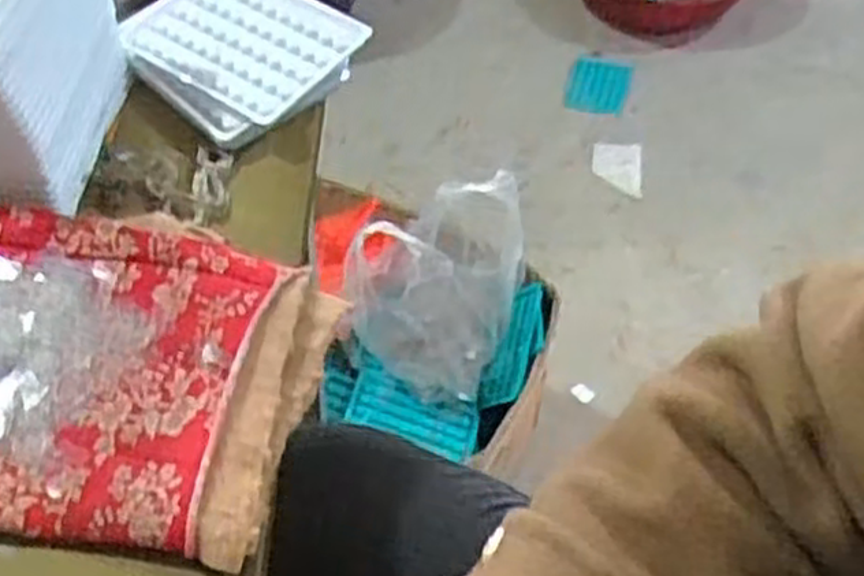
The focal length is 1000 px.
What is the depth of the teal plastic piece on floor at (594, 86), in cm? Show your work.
Edges: (567, 79), (628, 94)
True span ~ 10.9 cm
Apparent span = sqrt((628 - 567)**2 + (94 - 79)**2) = 63 px
Depth = focal length * true span / apparent span = 1000 * 10.9 / 63 = 173.0 cm
